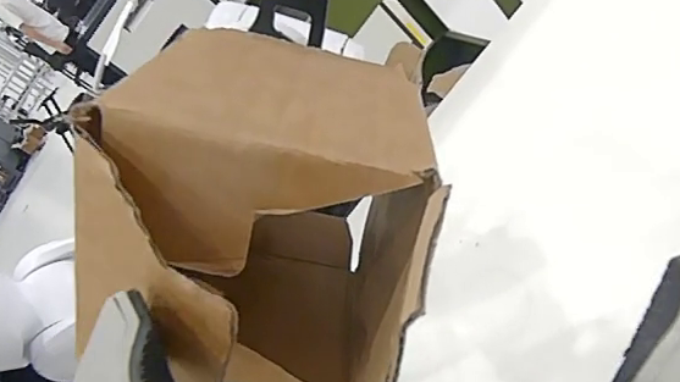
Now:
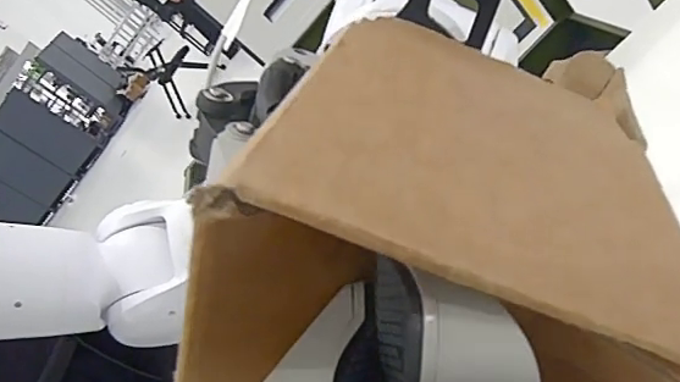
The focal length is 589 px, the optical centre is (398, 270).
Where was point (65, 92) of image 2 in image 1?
out of view
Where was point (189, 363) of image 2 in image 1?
moved
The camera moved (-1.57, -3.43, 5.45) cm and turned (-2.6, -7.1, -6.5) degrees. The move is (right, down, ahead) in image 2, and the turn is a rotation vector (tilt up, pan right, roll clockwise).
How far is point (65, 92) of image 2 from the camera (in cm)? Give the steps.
Same point in image 1: out of view, so can't triangulate
Depth by eye ≈ 400.3 cm
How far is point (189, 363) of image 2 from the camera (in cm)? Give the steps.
Same point in image 1: it moved, so can't triangulate
Depth by eye ≈ 10.8 cm
